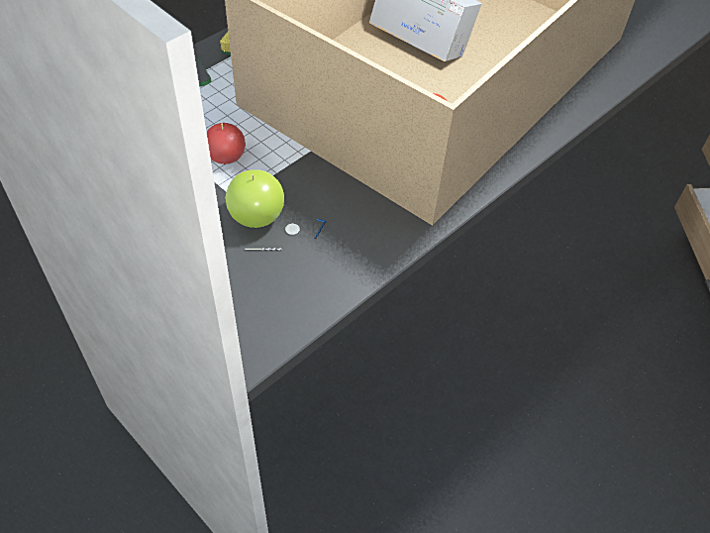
Input: What's the depth of the surface at (349,109) in this frame? (in cm) Digits only.
Output: 107.6
Input: Can you measure the box seen at (424,14) to the surface at (371,2)? (in cm) Digits only.
Output: 15.3
Input: Any idea how far the surface at (322,125) is from the surface at (296,101)? (in cm) Digits only.
Output: 5.4
